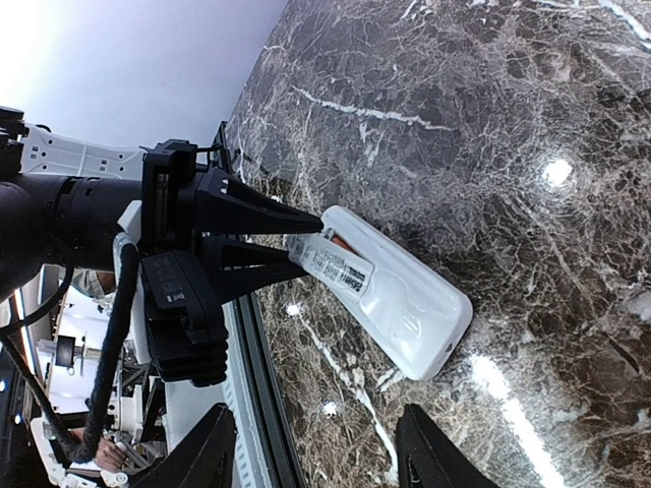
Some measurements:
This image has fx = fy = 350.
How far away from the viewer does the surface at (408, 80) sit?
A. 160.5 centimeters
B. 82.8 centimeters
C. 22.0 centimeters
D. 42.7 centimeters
C
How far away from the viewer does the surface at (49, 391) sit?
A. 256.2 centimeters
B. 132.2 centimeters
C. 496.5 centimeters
A
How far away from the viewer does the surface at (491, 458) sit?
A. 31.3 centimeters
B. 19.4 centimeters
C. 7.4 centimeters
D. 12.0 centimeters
D
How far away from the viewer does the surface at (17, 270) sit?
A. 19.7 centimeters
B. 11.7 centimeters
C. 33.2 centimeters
B
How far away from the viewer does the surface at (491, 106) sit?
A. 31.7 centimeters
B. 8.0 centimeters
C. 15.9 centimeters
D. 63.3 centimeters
C
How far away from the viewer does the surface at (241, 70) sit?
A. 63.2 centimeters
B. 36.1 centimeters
A
